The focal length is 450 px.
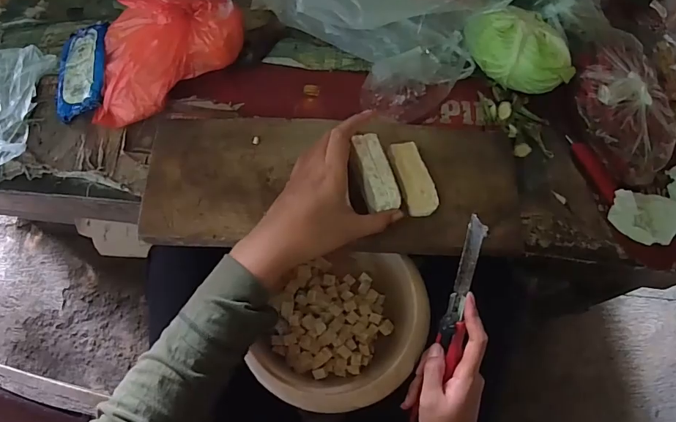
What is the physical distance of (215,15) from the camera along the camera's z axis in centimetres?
47.3

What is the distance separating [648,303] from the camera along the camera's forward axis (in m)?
1.171

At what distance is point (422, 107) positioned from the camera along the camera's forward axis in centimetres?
54.9

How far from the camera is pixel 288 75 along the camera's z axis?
0.570 m

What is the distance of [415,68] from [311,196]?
23.6 centimetres

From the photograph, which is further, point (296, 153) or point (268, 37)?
point (268, 37)

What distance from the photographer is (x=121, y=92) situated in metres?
0.494

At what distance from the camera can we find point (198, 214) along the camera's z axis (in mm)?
459

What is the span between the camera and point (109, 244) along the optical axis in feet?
3.064

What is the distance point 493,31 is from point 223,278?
0.444 meters

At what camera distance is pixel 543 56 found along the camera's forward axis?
1.678ft

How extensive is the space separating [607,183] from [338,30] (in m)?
0.413

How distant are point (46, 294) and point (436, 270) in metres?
1.114

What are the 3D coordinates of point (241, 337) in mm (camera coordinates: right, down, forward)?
(-86, 113, 384)

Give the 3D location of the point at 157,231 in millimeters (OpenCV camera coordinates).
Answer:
(-193, 20, 455)

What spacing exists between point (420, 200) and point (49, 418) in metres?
0.723

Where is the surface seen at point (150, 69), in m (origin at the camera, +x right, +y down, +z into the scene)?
(-0.222, -0.175, 0.489)

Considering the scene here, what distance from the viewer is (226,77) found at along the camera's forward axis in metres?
0.566

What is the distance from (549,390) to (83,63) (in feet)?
4.142
